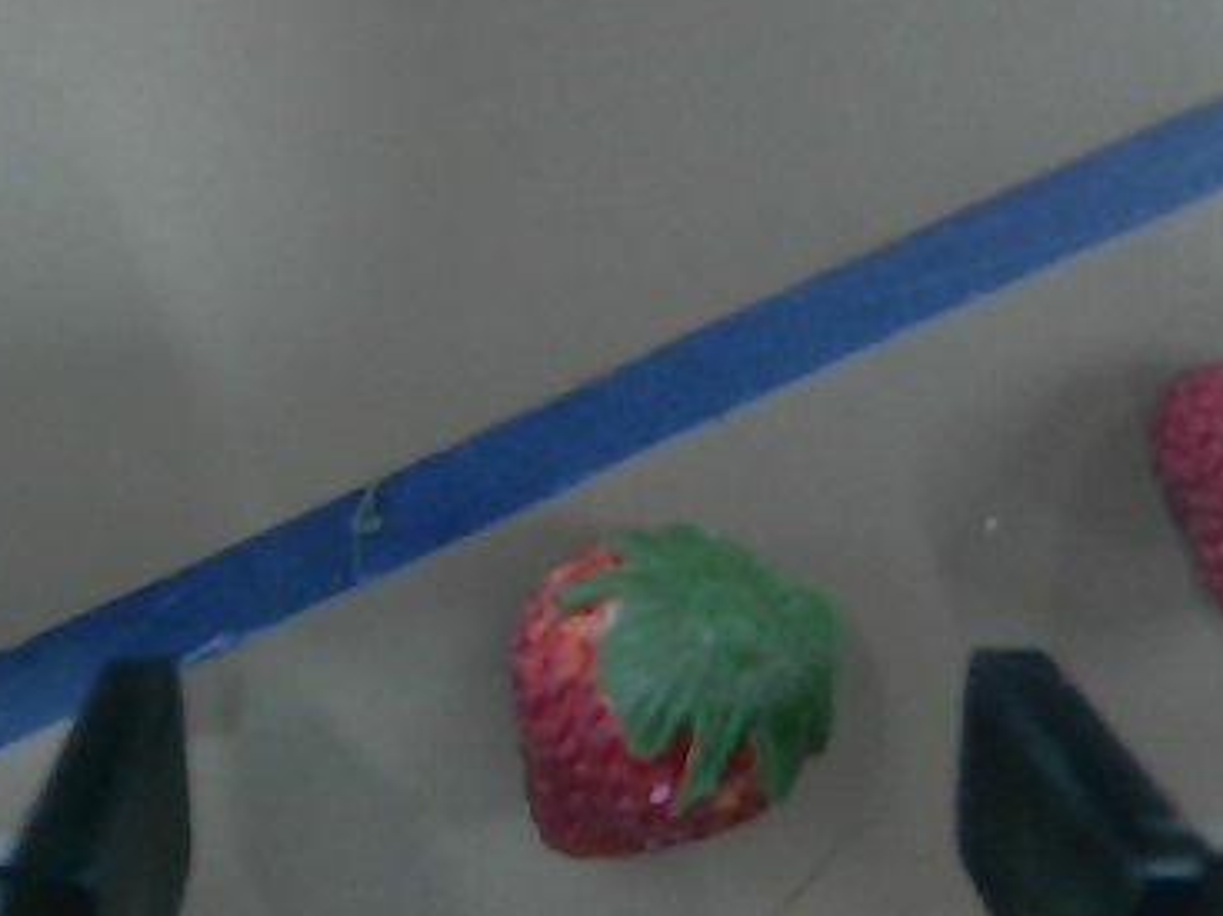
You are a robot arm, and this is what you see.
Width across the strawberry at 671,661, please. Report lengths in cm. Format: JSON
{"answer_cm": 3.0}
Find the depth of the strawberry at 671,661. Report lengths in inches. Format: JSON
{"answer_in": 5.5}
